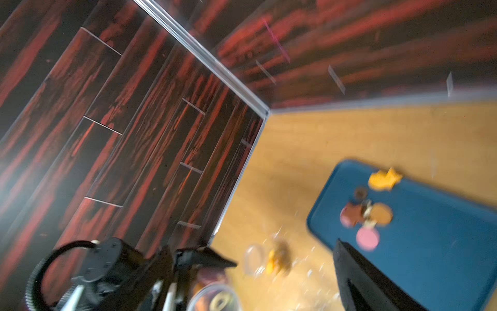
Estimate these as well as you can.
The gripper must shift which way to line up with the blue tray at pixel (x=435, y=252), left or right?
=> right
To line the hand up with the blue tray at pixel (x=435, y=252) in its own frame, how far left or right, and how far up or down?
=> right by 32.7 centimetres; down by 19.6 centimetres
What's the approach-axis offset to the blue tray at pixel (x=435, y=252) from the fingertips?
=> 14.5 centimetres
